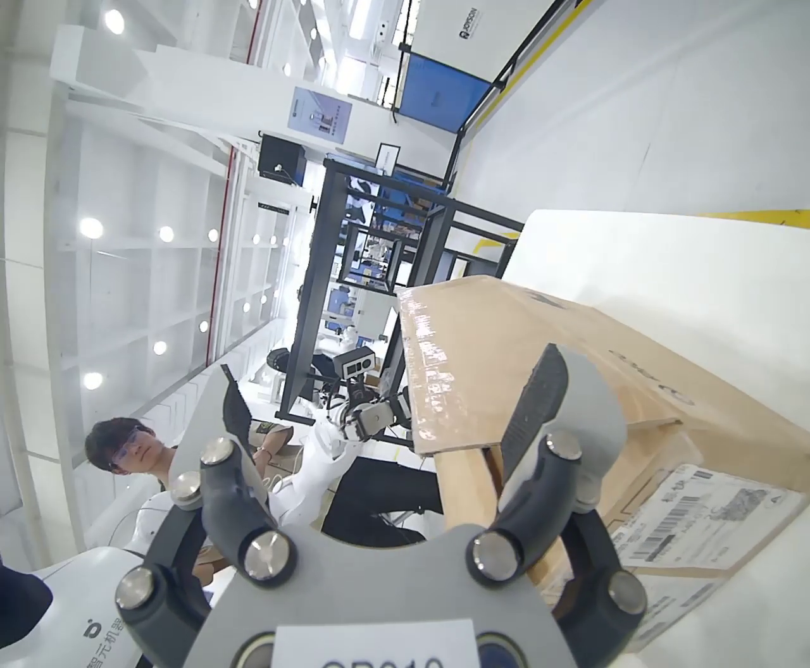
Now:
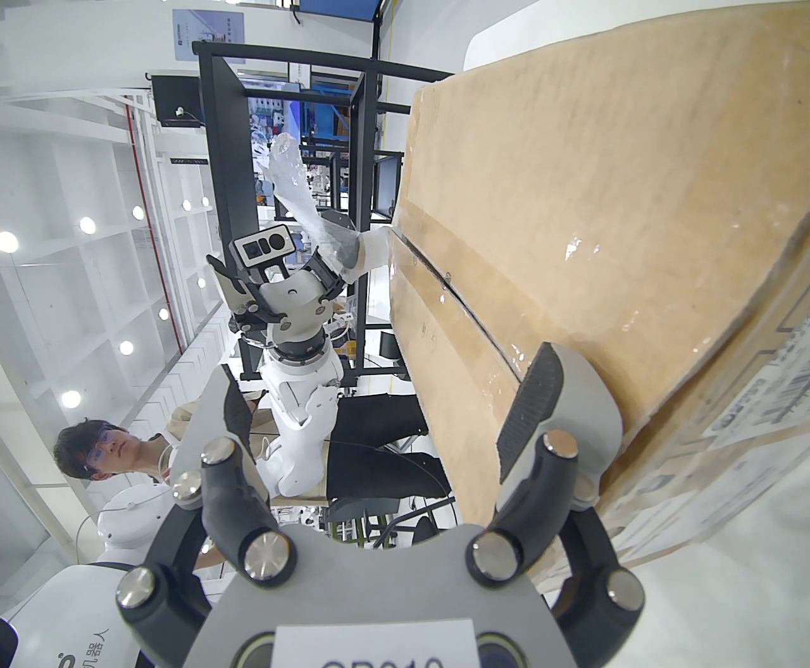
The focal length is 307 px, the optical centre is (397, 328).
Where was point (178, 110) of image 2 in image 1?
[277, 167]
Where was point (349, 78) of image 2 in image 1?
[426, 175]
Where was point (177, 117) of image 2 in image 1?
[274, 171]
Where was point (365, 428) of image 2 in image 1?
[367, 490]
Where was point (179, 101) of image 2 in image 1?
[280, 160]
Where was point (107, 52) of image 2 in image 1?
[233, 104]
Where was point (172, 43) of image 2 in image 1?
[287, 113]
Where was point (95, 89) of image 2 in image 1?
[215, 130]
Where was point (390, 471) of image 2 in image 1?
[379, 544]
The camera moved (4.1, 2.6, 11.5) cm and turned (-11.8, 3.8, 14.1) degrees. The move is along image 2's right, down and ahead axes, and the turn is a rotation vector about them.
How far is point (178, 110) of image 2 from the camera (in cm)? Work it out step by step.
Same point in image 1: (277, 167)
Lens distortion: too large to triangulate
Depth ≈ 282.2 cm
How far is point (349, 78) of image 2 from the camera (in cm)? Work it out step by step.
Same point in image 1: (426, 175)
Lens distortion: too large to triangulate
Depth ≈ 273.5 cm
